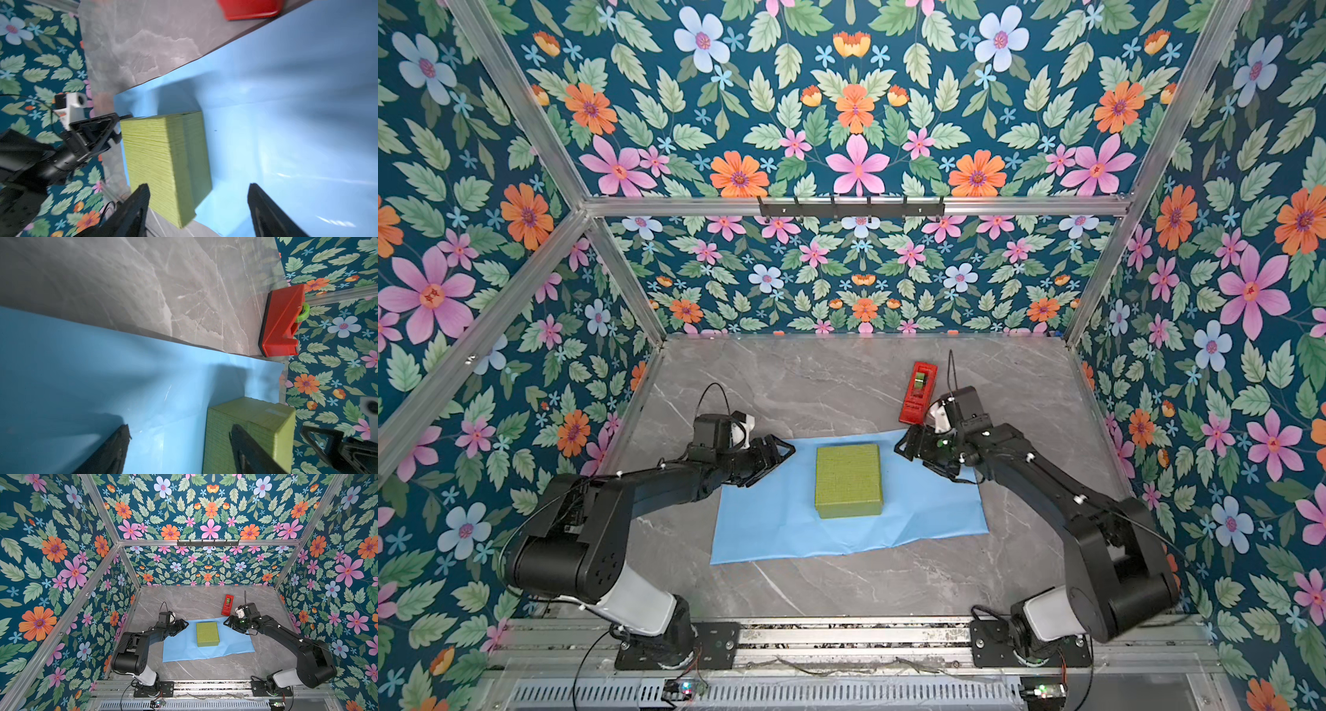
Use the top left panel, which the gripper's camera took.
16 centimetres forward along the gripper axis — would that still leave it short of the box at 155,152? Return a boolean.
False

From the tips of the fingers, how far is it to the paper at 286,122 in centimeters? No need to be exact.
About 12 centimetres

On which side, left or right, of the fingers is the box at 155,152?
Left

